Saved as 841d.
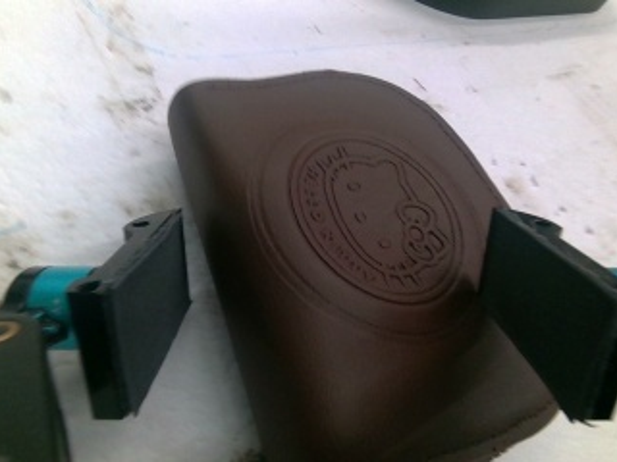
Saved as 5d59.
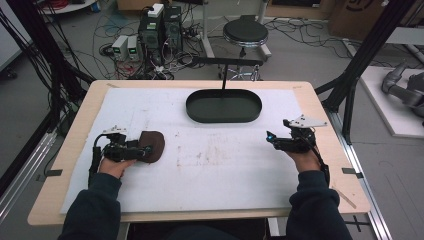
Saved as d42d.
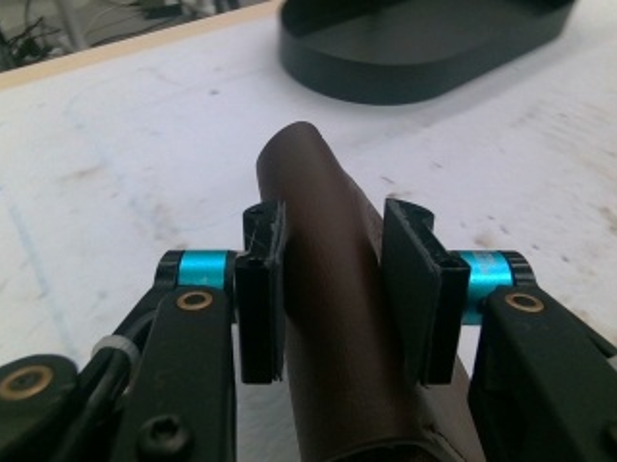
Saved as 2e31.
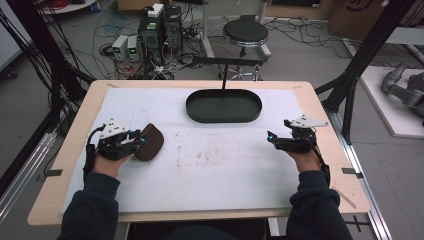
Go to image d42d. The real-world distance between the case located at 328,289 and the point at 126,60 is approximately 31.2 cm.
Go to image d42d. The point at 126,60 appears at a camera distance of 33.1 cm.
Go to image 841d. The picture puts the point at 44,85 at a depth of 12.1 cm.
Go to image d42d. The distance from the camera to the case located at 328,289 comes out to 10.4 cm.
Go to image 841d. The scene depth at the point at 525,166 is 18.9 cm.
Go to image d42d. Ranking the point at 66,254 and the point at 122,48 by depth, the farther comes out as the point at 122,48.
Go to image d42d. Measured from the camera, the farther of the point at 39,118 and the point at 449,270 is the point at 39,118.
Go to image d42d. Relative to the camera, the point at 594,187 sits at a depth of 24.2 cm.
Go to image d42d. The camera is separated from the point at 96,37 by 175.7 cm.
